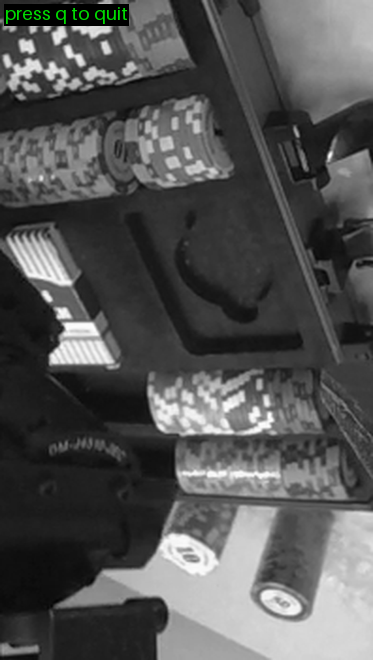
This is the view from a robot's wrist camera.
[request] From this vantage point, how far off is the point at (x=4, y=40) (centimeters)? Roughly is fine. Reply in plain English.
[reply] 34 centimetres from the camera.
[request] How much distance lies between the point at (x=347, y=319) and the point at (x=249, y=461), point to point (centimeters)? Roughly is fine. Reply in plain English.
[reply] It comes to 11 centimetres.
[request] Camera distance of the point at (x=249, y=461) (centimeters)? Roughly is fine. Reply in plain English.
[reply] The depth is 47 centimetres.
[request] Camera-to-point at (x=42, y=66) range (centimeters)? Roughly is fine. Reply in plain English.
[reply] The point at (x=42, y=66) sits about 34 centimetres away.
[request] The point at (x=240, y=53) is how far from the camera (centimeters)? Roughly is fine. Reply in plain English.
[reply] Looks like 32 centimetres.
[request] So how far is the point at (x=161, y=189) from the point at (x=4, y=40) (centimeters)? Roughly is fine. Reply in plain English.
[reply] Roughly 10 centimetres in a straight line.
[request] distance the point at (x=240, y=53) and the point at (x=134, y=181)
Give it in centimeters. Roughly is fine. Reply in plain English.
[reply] Around 8 centimetres, point to point.
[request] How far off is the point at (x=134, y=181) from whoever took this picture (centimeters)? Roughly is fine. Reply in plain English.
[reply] The point at (x=134, y=181) sits about 37 centimetres away.
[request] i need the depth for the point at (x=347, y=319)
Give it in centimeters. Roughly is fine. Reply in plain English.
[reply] Roughly 41 centimetres.
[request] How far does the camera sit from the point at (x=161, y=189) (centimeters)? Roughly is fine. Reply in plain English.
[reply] 38 centimetres.
